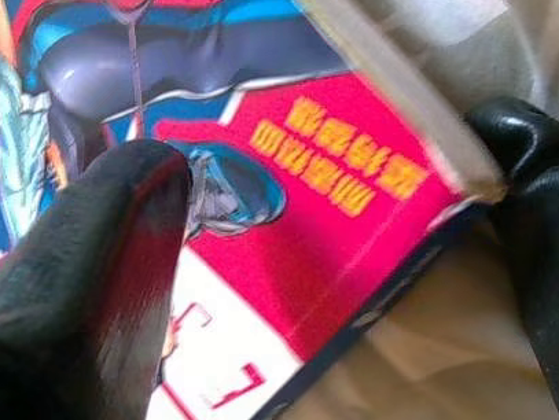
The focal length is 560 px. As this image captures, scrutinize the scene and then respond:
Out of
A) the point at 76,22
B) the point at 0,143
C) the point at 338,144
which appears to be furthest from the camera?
the point at 0,143

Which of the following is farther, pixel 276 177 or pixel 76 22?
pixel 76 22

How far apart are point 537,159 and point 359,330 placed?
0.05 meters

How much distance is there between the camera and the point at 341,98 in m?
0.09

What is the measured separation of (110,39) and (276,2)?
5.9 centimetres

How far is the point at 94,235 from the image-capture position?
63mm

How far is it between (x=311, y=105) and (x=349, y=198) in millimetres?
18

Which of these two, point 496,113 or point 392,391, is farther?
point 392,391

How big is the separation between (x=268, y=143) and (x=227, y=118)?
0.043 ft

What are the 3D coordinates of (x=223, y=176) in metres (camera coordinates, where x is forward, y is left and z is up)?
(0.116, 0.012, 0.007)

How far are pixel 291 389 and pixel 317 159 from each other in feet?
0.16

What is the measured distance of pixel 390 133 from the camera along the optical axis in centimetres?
8.3

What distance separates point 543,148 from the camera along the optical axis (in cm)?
7.1

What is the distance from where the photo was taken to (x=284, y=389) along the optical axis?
0.372 ft

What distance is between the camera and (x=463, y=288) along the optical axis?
9.4 centimetres

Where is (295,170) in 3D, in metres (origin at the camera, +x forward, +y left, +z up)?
(0.101, -0.003, 0.007)

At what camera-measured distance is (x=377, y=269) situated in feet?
0.30

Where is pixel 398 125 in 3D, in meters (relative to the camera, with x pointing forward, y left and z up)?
(0.081, -0.018, 0.013)

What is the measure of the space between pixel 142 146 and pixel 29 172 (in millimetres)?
120

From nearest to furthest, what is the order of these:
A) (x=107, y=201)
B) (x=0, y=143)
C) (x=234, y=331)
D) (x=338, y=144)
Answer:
(x=107, y=201) < (x=338, y=144) < (x=234, y=331) < (x=0, y=143)

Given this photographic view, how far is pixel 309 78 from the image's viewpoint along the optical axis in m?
0.10

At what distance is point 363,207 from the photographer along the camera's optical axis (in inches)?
3.56

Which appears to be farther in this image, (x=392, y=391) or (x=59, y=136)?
(x=59, y=136)
